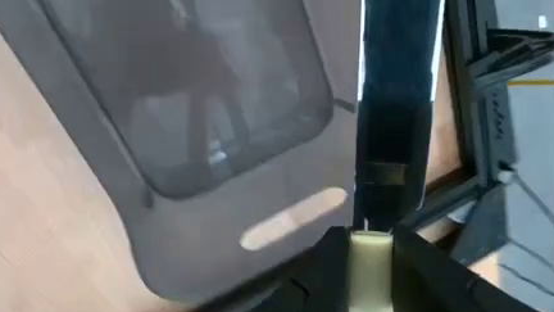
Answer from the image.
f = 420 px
From the viewpoint of this shot, is point (504,207) under 70 cm away? Answer yes or no. yes
From this vantage point, how far off is the cream handle seen at (364,311), in centimetres? Reply in plain English. It's 8.8 cm away.
depth of point (495,55) relative to point (90,16), how much more
(in centimetres) Reply in plain English. Approximately 5.1 cm.
What's the distance from my viewpoint to point (546,43), in centimetres? Reply in plain English. Roughly 25.4 cm.
